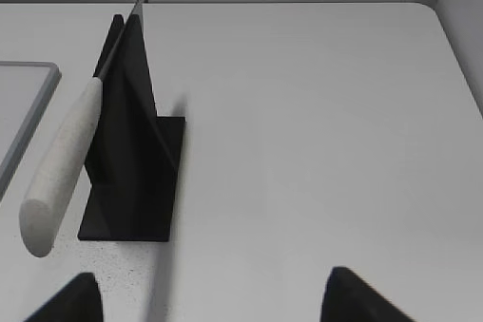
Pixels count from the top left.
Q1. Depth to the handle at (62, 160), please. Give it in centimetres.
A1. It's roughly 25.2 centimetres from the lens.

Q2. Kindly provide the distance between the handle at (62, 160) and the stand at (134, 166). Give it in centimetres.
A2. My estimate is 13.9 centimetres.

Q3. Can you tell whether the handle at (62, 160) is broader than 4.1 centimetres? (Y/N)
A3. N

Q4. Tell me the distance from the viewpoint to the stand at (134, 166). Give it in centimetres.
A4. Somewhere near 39.0 centimetres.

